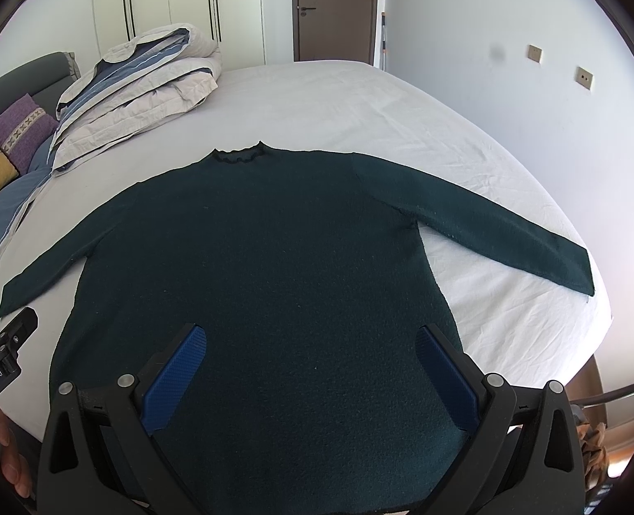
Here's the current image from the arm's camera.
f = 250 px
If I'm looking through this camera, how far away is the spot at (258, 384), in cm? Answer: 23.1
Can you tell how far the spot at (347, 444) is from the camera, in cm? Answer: 19.5
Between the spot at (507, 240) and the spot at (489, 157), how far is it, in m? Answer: 0.305
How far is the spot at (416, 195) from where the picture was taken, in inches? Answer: 15.8
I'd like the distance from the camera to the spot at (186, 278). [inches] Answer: 11.8
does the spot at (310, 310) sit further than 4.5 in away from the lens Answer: yes
